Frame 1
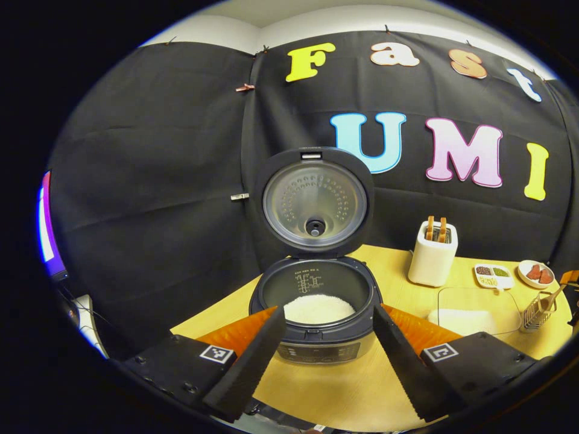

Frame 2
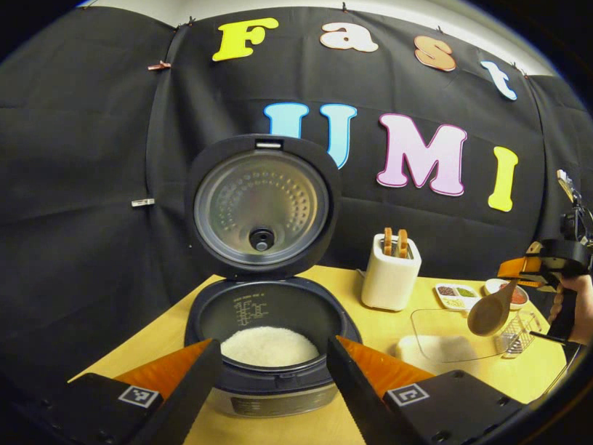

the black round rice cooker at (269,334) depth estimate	368 mm.
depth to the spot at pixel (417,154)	712 mm.
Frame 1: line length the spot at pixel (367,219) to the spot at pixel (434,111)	656 mm.
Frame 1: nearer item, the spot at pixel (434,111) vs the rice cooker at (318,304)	The rice cooker at (318,304).
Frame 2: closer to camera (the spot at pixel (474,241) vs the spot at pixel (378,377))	The spot at pixel (378,377).
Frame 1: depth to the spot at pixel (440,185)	574 mm.
